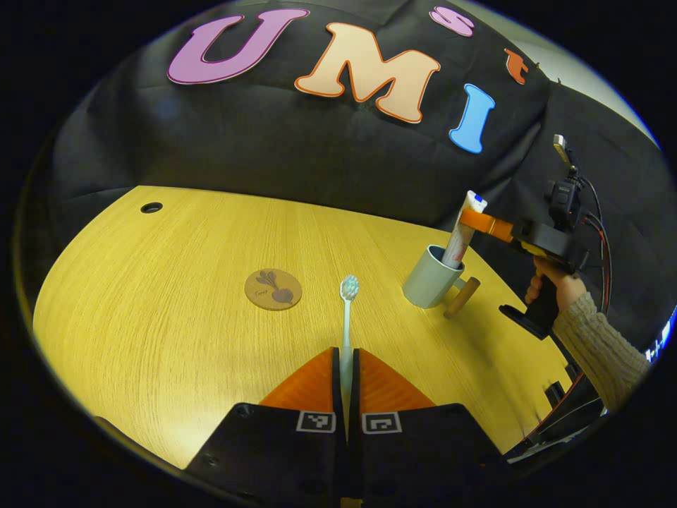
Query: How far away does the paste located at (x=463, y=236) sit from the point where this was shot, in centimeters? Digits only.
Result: 28.3
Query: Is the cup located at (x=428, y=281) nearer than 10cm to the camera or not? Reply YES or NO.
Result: NO
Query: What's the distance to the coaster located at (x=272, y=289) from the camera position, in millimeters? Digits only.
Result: 293
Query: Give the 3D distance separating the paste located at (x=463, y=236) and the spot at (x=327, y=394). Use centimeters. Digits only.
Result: 28.7
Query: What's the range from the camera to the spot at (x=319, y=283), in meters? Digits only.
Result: 0.338
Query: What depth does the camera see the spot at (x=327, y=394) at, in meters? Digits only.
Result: 0.086
